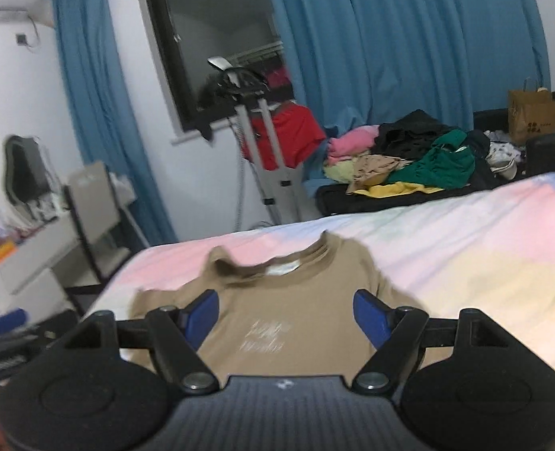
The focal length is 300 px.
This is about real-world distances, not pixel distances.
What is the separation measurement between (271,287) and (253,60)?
59.99 inches

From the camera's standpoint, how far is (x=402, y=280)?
40.8 cm

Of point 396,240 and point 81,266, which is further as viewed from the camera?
point 81,266

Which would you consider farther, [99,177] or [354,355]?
[99,177]

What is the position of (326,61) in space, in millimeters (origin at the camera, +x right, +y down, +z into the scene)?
(235, -805, 1286)

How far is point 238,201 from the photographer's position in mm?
1767

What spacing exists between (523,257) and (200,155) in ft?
5.479

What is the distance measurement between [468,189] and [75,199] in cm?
160.3

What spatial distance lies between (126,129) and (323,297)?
1.730 meters

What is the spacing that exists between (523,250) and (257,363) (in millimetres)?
433

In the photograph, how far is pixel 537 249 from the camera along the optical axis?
13.35 inches

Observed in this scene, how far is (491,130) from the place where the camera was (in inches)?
48.50

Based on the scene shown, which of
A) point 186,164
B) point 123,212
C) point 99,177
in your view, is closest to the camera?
point 99,177

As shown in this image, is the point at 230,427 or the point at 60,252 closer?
the point at 230,427

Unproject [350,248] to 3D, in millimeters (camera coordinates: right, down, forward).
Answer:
(118, 37, 469)

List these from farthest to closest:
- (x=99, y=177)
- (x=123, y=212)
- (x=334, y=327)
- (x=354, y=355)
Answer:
(x=123, y=212) > (x=99, y=177) > (x=334, y=327) > (x=354, y=355)

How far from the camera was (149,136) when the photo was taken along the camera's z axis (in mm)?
1704

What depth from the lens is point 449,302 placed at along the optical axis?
1.114 ft

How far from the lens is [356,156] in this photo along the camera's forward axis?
129.1 cm

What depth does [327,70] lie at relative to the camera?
1305 millimetres

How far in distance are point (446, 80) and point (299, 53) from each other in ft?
2.538

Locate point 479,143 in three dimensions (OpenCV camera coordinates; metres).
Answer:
(0.797, -0.324, 0.952)

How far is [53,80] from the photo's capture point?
1.384 m
